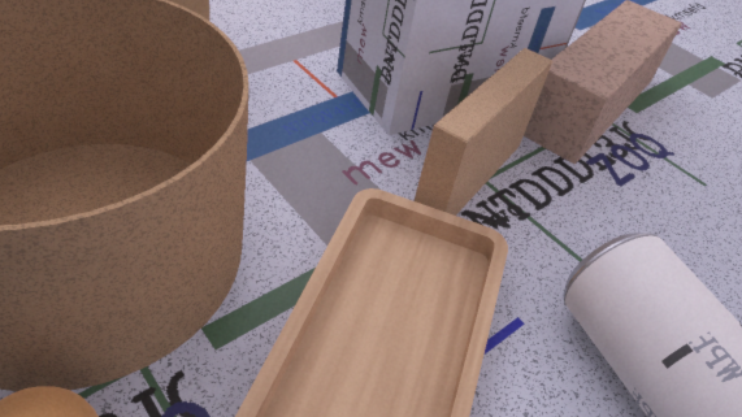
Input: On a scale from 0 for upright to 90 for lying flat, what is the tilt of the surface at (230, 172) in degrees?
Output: 1°
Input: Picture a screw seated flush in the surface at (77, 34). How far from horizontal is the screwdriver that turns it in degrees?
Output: 1°
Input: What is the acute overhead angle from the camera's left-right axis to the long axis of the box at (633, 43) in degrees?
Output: 51°
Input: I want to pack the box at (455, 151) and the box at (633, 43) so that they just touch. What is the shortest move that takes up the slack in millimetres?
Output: 13 millimetres
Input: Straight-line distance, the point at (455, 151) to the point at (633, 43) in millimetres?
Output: 194 millimetres
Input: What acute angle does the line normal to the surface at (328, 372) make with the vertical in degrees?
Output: 0°
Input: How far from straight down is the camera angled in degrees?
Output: 44°
